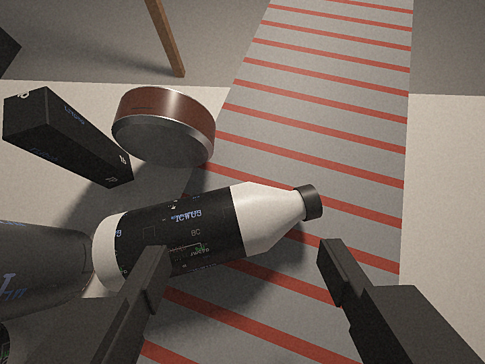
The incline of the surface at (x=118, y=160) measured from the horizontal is 90°.
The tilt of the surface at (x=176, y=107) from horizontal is 30°.
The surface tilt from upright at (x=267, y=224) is 54°.
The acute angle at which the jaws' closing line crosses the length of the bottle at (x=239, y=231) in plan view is 12°.
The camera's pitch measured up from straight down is 20°.
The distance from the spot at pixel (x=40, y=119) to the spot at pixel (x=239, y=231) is 14.5 centimeters.
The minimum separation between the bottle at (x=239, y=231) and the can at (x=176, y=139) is 3.5 centimeters.
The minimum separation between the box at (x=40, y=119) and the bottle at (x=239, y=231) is 4.6 centimeters.
